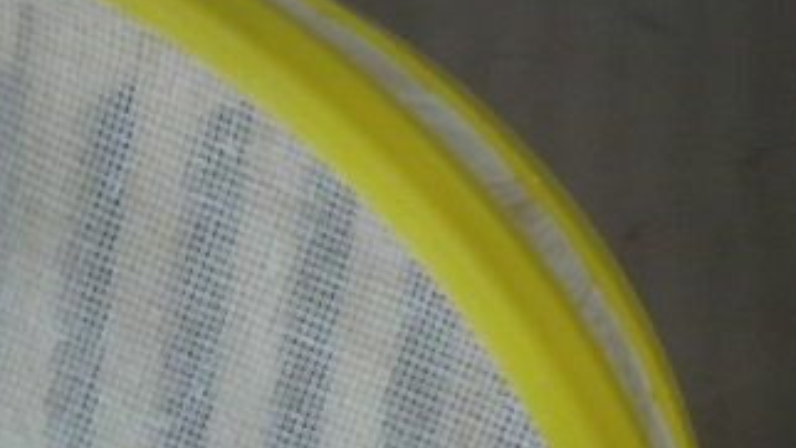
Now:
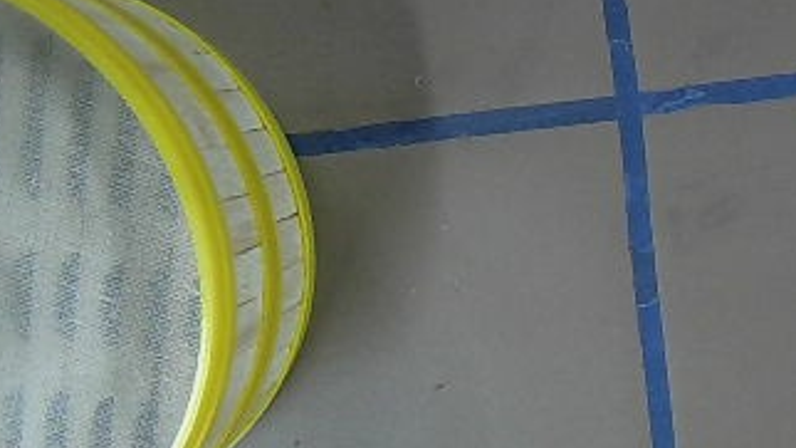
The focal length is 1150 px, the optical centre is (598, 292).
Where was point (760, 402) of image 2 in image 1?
out of view
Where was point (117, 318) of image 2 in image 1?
out of view
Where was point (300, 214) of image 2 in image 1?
out of view
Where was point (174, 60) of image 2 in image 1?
out of view
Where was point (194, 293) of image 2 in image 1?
out of view
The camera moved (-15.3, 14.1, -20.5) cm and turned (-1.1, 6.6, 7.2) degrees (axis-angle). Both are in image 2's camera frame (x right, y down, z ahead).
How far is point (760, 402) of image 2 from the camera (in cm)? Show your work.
Match in image 1: out of view, so can't triangulate
Estimated depth ≈ 50.2 cm
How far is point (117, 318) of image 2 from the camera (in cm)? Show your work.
Match in image 1: out of view, so can't triangulate
Estimated depth ≈ 40.5 cm
